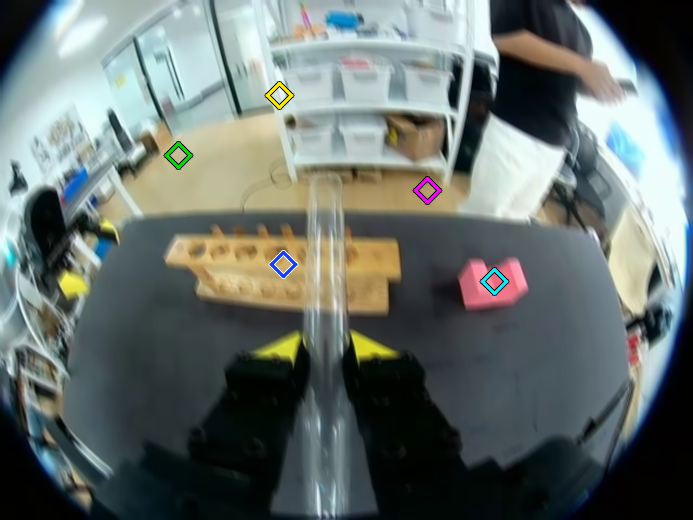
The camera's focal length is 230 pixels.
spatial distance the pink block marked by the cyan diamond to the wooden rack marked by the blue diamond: 25 cm
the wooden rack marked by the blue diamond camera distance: 19 cm
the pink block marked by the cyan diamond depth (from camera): 23 cm
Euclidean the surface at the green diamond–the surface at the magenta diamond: 293 cm
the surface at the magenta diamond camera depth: 147 cm
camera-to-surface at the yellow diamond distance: 110 cm
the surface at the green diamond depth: 230 cm
